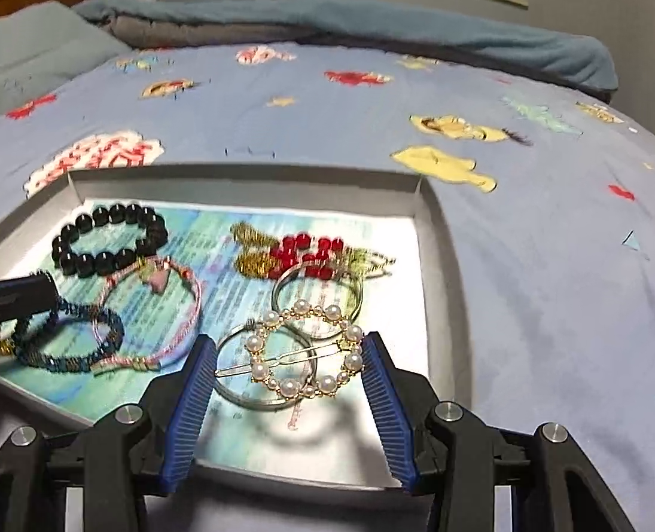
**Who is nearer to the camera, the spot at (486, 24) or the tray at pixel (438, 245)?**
the tray at pixel (438, 245)

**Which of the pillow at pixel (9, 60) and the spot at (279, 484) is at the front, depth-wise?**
the spot at (279, 484)

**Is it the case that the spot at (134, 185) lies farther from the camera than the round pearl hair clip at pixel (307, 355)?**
yep

